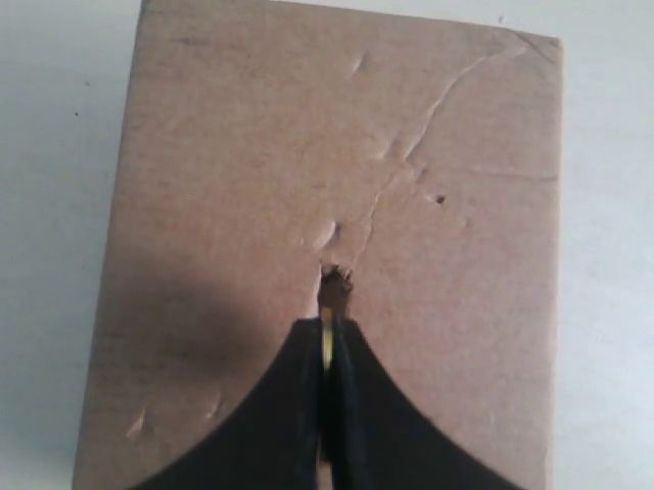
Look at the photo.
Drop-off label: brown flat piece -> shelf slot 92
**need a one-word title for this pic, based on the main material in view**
Cardboard

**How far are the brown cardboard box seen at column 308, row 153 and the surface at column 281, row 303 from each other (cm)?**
roughly 4.5 cm

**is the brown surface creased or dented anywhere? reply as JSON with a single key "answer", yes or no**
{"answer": "yes"}

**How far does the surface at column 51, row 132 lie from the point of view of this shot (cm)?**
roughly 24.7 cm

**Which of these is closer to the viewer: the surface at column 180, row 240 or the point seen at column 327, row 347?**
the point seen at column 327, row 347

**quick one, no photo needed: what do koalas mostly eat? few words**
Eucalyptus leaves

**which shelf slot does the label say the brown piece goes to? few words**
Shelf slot 92

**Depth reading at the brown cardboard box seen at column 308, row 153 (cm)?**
roughly 15.0 cm

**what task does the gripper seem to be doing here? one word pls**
Insertion

